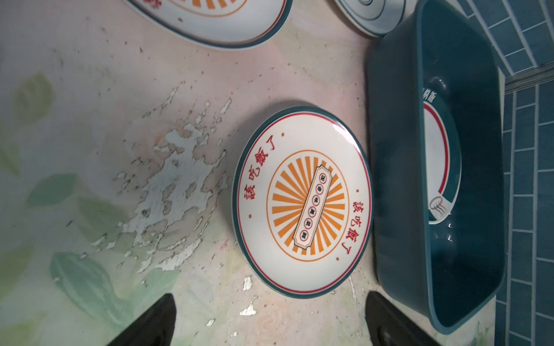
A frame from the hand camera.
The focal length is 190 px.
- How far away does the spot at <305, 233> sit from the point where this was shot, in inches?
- The spot at <305, 233> sits about 8 in away.
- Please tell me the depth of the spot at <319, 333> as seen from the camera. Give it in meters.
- 0.22 m.
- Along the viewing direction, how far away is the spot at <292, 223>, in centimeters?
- I'd say 20 cm.
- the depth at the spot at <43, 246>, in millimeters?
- Roughly 120 mm.
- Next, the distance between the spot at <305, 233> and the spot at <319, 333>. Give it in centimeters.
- Close to 11 cm.
